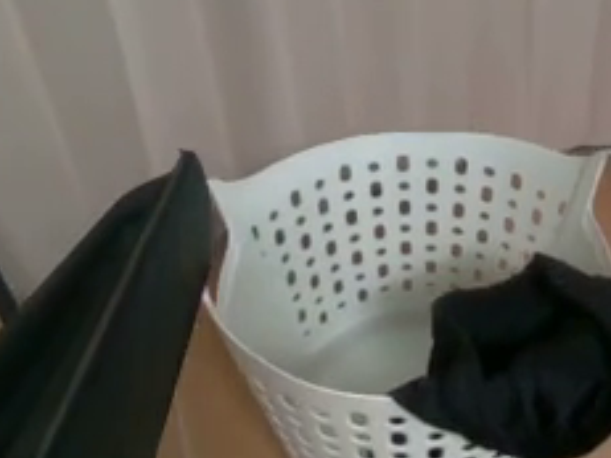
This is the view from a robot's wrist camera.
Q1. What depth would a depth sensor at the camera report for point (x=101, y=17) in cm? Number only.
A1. 103.9

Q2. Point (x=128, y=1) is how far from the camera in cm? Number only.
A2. 102.9

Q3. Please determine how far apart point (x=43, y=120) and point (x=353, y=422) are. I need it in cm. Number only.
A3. 62.9

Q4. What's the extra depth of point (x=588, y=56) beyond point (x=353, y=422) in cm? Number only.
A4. 49.9

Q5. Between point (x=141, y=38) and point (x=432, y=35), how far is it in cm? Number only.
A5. 38.8

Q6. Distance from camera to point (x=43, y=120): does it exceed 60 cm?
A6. Yes.

